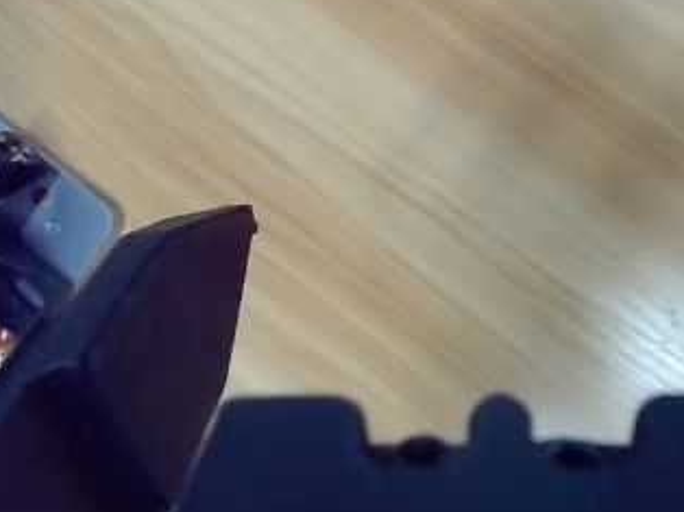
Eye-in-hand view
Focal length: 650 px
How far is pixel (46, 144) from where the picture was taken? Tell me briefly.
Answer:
Roughly 0.378 m from the viewpoint.
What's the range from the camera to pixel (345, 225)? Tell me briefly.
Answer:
That's 0.320 m.
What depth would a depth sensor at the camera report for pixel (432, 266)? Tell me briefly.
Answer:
I'd say 0.304 m.
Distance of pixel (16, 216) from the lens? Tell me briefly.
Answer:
Pixel (16, 216) sits about 0.364 m away.
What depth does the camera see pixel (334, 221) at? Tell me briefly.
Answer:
Around 0.322 m.
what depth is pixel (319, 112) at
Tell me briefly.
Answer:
Looks like 0.325 m.
